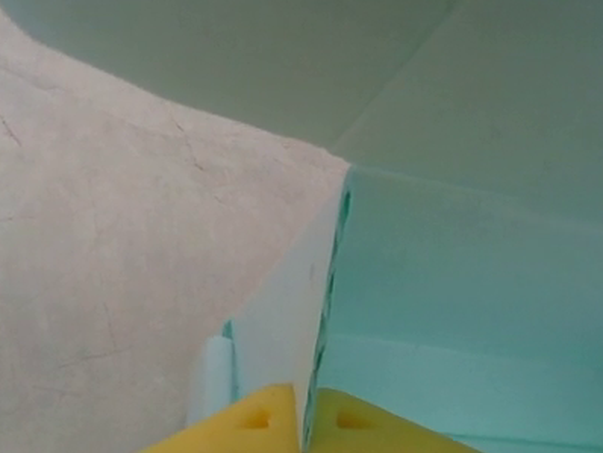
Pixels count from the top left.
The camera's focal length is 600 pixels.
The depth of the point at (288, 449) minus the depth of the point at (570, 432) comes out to -13 centimetres.
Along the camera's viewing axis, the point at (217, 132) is 23 centimetres out.
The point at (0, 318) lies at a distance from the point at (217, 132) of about 10 centimetres.
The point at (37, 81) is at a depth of 21 centimetres.
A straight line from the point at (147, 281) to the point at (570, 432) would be 15 centimetres long.
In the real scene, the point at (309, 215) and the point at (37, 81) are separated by 11 centimetres, point to point.
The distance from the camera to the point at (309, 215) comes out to 22 centimetres.
